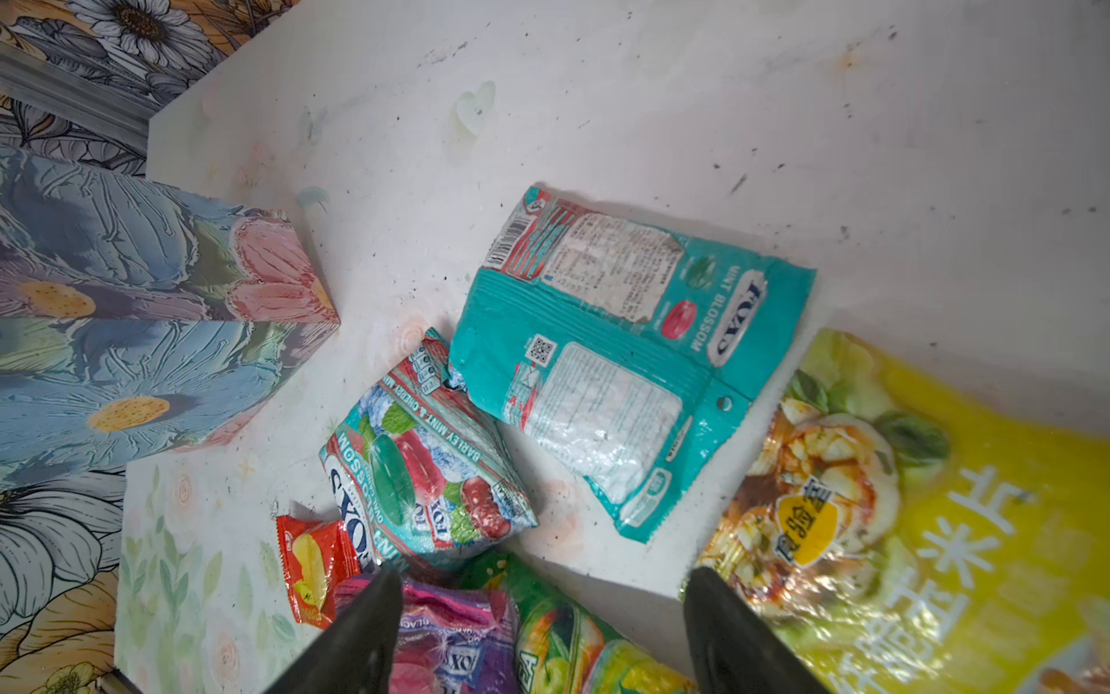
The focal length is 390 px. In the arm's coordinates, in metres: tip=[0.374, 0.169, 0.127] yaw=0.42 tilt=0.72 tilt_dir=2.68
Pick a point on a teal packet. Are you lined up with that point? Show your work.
Teal packet: pixel (626, 333)
Spot straight below the gripper: (641, 501)
Error right in the image ≈ -0.006 m
Error up in the image ≈ 0.067 m
Image right, in the arm's axes = (cos(yaw), sin(yaw)) = (cos(0.42), sin(0.42)) = (0.913, 0.408)
Image up, in the arm's axes = (-sin(yaw), cos(yaw)) = (-0.408, 0.913)
Move = error right × image right + error up × image up = -0.006 × (0.913, 0.408) + 0.067 × (-0.408, 0.913) = (-0.033, 0.059) m
New position = tip + move = (0.374, 0.169) + (-0.033, 0.059) = (0.341, 0.228) m
Distance to move = √((-0.033)² + 0.059²) = 0.068 m
Lined up (within 0.02 m)? 0.068 ≥ 0.02, so no
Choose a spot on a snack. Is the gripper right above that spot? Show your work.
Snack: pixel (911, 538)
Spot straight below the gripper: (641, 501)
Error right in the image ≈ 0.088 m
Error up in the image ≈ 0.000 m
Image right, in the arm's axes = (cos(yaw), sin(yaw)) = (cos(0.42), sin(0.42)) = (0.913, 0.408)
Image up, in the arm's axes = (-sin(yaw), cos(yaw)) = (-0.408, 0.913)
Move = error right × image right + error up × image up = 0.088 × (0.913, 0.408) + 0.000 × (-0.408, 0.913) = (0.080, 0.036) m
New position = tip + move = (0.374, 0.169) + (0.080, 0.036) = (0.454, 0.205) m
Distance to move = √(0.080² + 0.036²) = 0.088 m
Lined up (within 0.02 m)? 0.088 ≥ 0.02, so no
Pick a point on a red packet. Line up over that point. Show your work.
Red packet: pixel (318, 550)
Spot straight below the gripper: (641, 501)
Error right in the image ≈ -0.240 m
Error up in the image ≈ -0.066 m
Image right, in the arm's axes = (cos(yaw), sin(yaw)) = (cos(0.42), sin(0.42)) = (0.913, 0.408)
Image up, in the arm's axes = (-sin(yaw), cos(yaw)) = (-0.408, 0.913)
Move = error right × image right + error up × image up = -0.240 × (0.913, 0.408) + (-0.066) × (-0.408, 0.913) = (-0.192, -0.158) m
New position = tip + move = (0.374, 0.169) + (-0.192, -0.158) = (0.182, 0.011) m
Distance to move = √((-0.192)² + (-0.158)²) = 0.249 m
Already lined up (within 0.02 m)? 0.249 ≥ 0.02, so no
